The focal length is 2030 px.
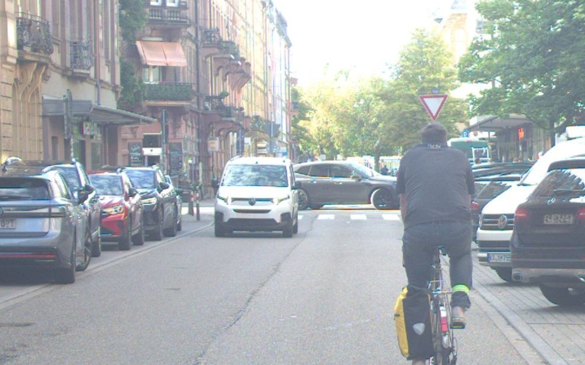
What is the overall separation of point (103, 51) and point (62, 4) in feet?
16.0

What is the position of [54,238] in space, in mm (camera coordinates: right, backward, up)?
(-3025, -26055, -713)

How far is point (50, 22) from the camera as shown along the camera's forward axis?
161ft

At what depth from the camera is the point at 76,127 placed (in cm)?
5483

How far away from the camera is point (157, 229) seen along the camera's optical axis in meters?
39.9

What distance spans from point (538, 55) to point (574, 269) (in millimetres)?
36823

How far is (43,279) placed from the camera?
2608cm

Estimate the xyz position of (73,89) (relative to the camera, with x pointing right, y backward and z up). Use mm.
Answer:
(-5913, -55431, 2515)

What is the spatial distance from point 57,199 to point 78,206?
34 centimetres

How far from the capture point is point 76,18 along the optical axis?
56.6m

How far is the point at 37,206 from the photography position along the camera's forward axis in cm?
2605

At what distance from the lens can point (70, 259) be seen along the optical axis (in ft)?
85.6

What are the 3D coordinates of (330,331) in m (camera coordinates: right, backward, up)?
(0.36, -19.03, -1.38)

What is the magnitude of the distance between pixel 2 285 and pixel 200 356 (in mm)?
10001

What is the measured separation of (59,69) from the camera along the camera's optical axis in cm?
5142

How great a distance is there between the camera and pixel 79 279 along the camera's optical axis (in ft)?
88.3
